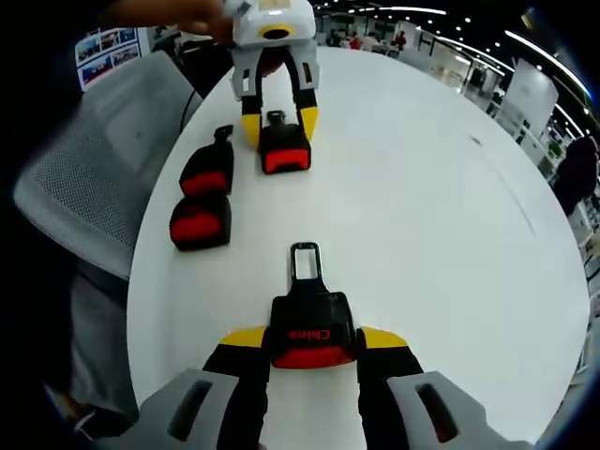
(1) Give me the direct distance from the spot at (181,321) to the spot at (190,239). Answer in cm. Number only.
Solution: 6.8
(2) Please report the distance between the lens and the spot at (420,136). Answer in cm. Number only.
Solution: 27.6
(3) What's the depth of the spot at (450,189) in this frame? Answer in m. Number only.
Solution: 0.208
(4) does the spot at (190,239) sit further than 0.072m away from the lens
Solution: Yes.
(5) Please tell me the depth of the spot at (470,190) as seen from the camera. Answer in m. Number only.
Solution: 0.212
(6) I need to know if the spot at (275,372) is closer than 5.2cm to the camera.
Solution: No.
